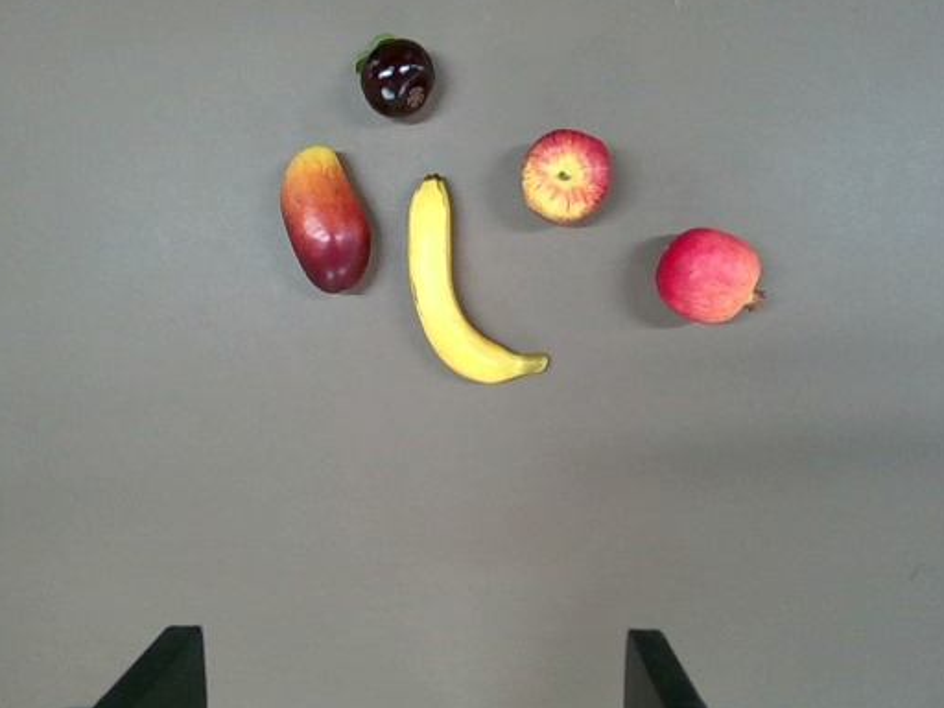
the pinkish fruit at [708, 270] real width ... 77 millimeters
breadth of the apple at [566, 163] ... 67 millimeters
